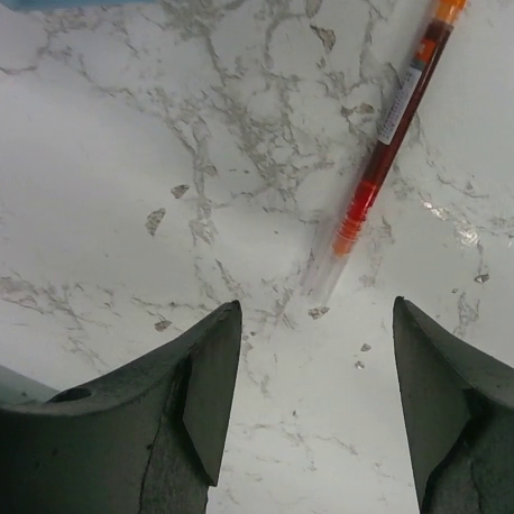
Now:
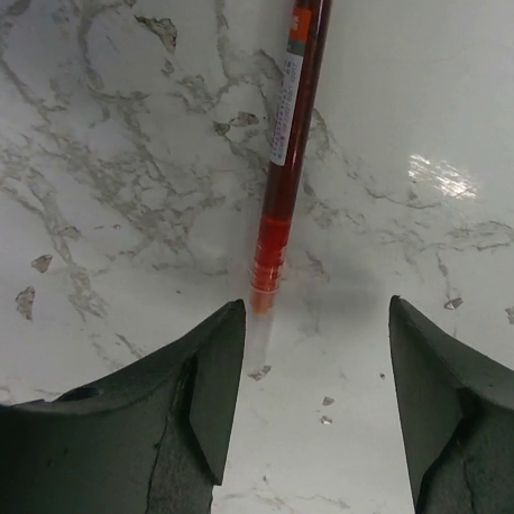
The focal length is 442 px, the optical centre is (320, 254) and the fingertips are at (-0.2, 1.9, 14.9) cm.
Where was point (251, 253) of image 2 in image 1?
[343, 208]
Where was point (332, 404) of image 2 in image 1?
[368, 351]
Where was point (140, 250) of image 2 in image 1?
[258, 194]
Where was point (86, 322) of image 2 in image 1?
[196, 245]
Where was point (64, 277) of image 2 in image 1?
[192, 205]
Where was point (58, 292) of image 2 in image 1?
[183, 216]
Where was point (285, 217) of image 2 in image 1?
[378, 184]
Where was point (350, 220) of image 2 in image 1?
[420, 197]
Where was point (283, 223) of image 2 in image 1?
[374, 190]
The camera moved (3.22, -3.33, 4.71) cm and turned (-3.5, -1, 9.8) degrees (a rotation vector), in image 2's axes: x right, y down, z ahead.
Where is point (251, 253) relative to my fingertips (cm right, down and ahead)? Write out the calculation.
Same point in image 1: (343, 208)
Lens distortion: small
Corrected for the turn = (343, 208) rotated by (3.5, 1, -9.8) degrees = (340, 177)
Shift in x = 340 - 251 = 89 px
Pixels from centre = 340 - 320 = 20 px
Depth = (focal length * move right - pixels from centre * move ahead) / shift = (442 * 3.22 - 20 * 4.71) / 89 = (1423.24 - 94.2) / 89 = 1329.04 / 89 = 14.9 cm
Right of the camera = (x - centre x) * depth / focal length = (251 - 320) * 14.9 / 442 = -2.3 cm
Down from the camera = (y - centre y) * depth / focal length = (253 - 254) * 14.9 / 442 = 0.0 cm
From the fingertips = (right, down, depth) - fingertips = (-2.3, 0.0, 14.9) - (-0.2, 1.9, 14.9) = (-2.1, -1.9, 0.0) cm
Between the fingers? maybe
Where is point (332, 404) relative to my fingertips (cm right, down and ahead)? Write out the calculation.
Same point in image 1: (368, 351)
Lens distortion: small
Corrected for the turn = (368, 351) rotated by (3.5, 1, -9.8) degrees = (389, 313)
Shift in y = 313 - 404 = -91 px
Pixels from centre = 313 - 254 = 59 px
Depth = (focal length * move down - pixels from centre * move ahead) / shift = (442 * (-3.33) - 59 * 4.71) / (-91) = (-1471.86 - 277.89) / (-91) = -1749.75 / (-91) = 19.2 cm
Right of the camera = (x - centre x) * depth / focal length = (332 - 320) * 19.2 / 442 = 0.5 cm
Down from the camera = (y - centre y) * depth / focal length = (404 - 254) * 19.2 / 442 = 6.5 cm
From the fingertips = (right, down, depth) - fingertips = (0.5, 6.5, 19.2) - (-0.2, 1.9, 14.9) = (0.7, 4.6, 4.3) cm
Between the fingers? no
